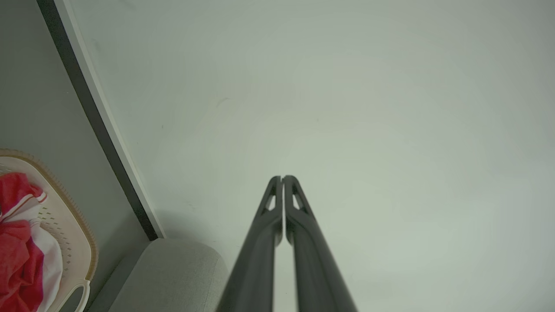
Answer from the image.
What's the spatial distance between the surface at x=156, y=168 and the basket at x=74, y=225? (in centimeters) A rough figure will do. Answer in JSON.
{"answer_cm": 29}

Tell me the distance between the camera and the surface at x=358, y=24. (in centimeters) A rough figure will do. Answer in JSON.
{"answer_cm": 45}

Work out how far the surface at x=483, y=13 is from the camera's viewpoint. (in centimeters) A rough figure will do. Answer in JSON.
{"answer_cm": 42}

